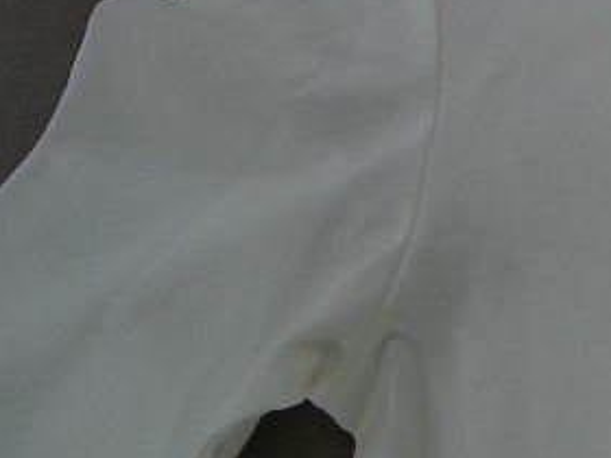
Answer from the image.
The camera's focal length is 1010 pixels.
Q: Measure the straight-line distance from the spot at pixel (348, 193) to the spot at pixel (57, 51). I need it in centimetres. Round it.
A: 12cm
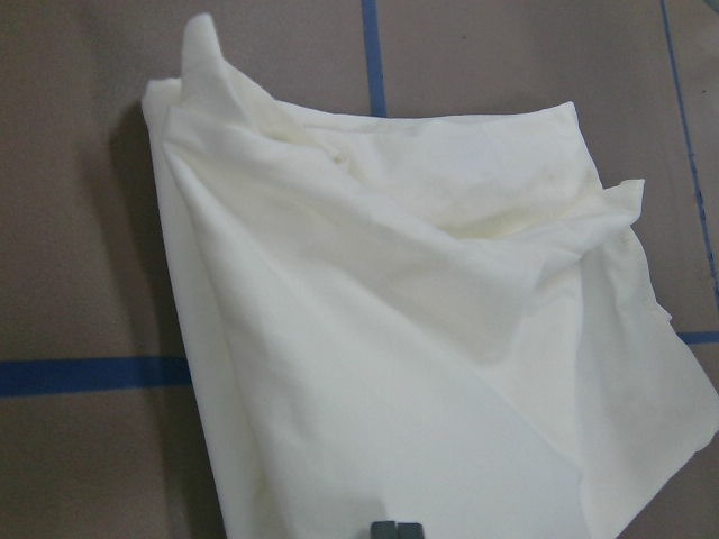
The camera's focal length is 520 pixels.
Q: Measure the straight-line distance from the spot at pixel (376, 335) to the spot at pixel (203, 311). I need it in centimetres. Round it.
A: 6cm
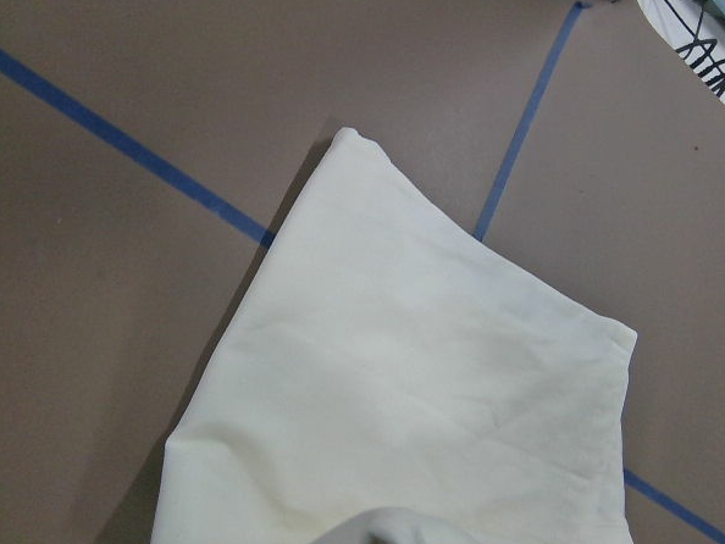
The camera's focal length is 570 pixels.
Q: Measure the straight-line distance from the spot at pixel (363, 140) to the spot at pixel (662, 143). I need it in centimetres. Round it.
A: 32cm
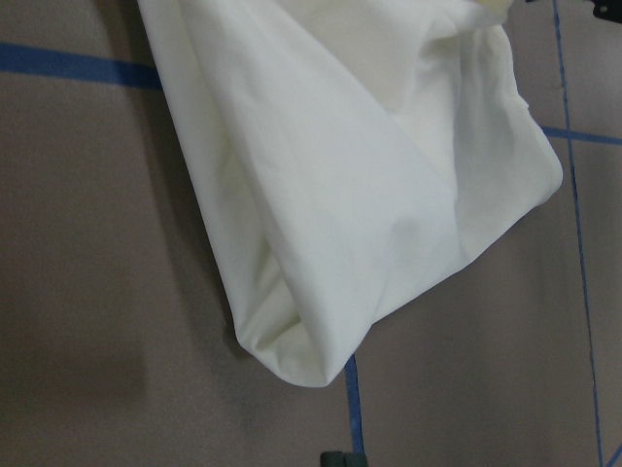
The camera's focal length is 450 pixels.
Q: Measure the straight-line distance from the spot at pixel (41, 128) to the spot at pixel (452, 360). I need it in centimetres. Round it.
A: 29cm
